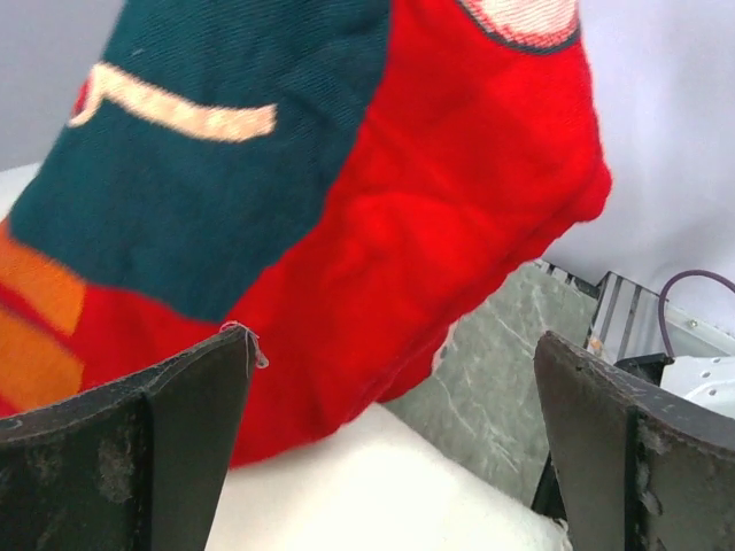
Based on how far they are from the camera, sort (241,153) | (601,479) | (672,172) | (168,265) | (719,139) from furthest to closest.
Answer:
(672,172) > (719,139) > (168,265) > (241,153) > (601,479)

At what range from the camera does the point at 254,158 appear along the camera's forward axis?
190 mm

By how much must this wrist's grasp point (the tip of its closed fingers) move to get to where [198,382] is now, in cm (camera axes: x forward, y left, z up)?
(-3.4, 4.6, -0.6)

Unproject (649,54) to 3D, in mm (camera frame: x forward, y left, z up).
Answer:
(498, -299, 235)

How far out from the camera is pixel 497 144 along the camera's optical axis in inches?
6.66

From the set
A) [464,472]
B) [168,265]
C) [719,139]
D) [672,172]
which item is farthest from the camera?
[672,172]

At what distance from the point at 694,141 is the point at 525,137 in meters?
0.493

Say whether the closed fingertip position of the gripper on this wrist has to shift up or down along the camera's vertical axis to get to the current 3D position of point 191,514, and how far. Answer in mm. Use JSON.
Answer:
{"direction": "down", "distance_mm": 34}

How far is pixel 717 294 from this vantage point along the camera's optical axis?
0.633 m

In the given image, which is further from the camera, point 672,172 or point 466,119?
point 672,172

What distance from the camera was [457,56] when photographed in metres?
0.157

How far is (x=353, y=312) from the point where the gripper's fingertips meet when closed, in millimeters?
82

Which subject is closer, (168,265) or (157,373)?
(157,373)

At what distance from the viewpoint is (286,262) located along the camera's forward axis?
0.725ft

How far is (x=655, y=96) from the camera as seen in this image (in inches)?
20.45

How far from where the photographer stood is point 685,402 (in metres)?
0.085

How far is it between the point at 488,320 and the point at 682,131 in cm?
31.2

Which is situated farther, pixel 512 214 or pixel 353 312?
pixel 353 312

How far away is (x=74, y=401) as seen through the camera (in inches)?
3.76

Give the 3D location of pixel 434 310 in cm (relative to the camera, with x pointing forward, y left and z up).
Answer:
(21.3, -2.9, -1.5)

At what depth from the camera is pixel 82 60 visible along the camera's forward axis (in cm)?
64.3

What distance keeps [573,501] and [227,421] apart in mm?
88

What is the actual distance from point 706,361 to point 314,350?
34.2 centimetres

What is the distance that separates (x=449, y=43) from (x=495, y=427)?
1.495 ft

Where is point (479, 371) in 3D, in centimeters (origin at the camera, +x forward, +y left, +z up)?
(56.8, -13.1, -11.2)

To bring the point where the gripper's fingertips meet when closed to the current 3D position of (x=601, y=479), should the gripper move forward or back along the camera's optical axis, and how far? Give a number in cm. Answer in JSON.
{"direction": "back", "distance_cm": 5.7}

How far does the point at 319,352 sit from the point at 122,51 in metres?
0.150
